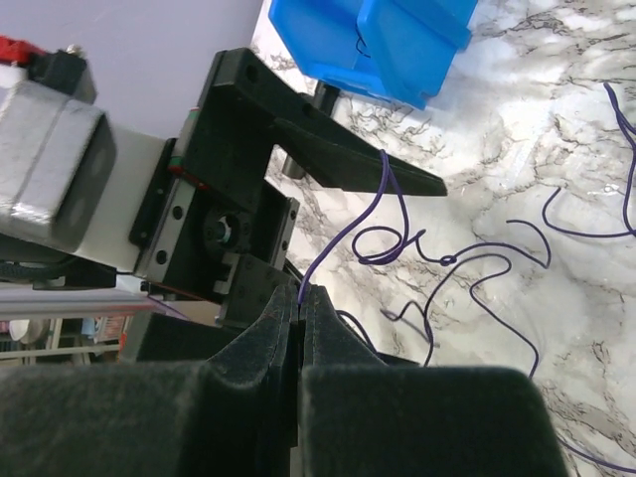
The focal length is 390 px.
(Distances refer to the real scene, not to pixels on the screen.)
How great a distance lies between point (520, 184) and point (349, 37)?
0.24 metres

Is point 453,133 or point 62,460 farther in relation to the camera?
point 453,133

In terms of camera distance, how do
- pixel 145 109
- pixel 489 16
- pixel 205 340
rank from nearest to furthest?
1. pixel 205 340
2. pixel 489 16
3. pixel 145 109

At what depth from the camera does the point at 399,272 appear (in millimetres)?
364

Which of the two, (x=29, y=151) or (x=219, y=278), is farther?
(x=219, y=278)

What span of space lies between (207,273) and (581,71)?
0.903ft

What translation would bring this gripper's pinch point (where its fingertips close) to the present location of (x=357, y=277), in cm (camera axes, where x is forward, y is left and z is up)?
(25.7, -4.4, -1.9)

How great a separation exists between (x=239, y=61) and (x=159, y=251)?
87mm

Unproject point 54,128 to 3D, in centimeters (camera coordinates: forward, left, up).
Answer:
(10.9, 7.5, 3.2)

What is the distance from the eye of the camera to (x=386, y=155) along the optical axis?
0.639 ft

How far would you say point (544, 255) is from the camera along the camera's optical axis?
0.883 ft

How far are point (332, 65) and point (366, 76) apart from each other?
9.1 cm

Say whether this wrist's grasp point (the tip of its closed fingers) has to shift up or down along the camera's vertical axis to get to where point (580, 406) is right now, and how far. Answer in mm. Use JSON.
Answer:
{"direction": "down", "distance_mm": 86}

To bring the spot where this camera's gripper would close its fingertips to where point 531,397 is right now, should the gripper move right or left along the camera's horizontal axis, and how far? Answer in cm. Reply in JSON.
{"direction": "right", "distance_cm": 2.3}

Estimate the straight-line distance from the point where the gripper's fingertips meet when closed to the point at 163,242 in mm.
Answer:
62

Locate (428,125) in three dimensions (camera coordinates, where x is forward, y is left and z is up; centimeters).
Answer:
(35.3, -9.8, 10.4)

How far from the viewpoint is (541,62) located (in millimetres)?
281

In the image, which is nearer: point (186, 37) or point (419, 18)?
point (419, 18)

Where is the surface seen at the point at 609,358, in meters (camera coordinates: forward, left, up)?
(0.236, -0.177, -0.072)

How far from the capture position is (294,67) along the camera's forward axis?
530mm

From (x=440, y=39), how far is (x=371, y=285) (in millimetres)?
227

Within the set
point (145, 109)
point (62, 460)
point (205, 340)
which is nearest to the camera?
point (62, 460)

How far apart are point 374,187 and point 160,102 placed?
57.7cm

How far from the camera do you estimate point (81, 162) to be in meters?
0.11

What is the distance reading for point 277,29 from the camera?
37.2 centimetres

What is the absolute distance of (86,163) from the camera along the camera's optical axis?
11.7cm

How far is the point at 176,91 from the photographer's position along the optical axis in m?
0.67
